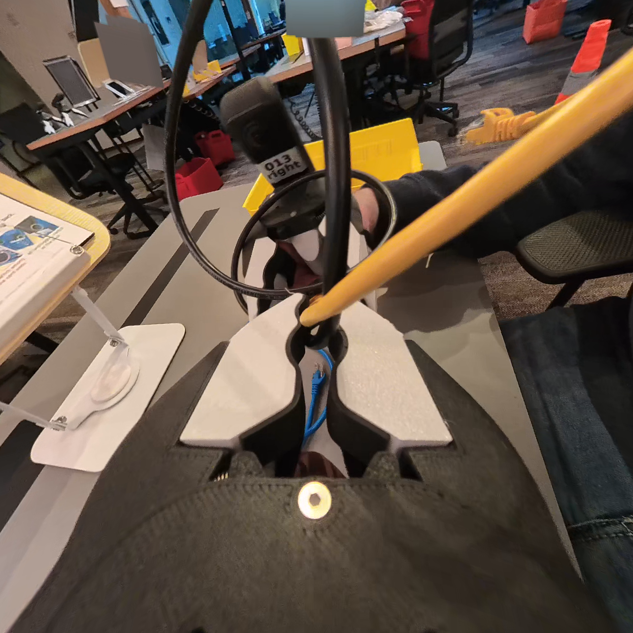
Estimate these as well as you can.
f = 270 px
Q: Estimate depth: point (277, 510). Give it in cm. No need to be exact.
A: I'd say 5 cm.
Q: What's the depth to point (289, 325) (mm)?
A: Around 101 mm.
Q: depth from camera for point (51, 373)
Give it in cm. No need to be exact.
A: Around 48 cm.
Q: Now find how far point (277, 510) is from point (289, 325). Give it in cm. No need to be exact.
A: Approximately 6 cm.
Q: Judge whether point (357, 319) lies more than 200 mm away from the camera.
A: no
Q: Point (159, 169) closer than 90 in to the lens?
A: no
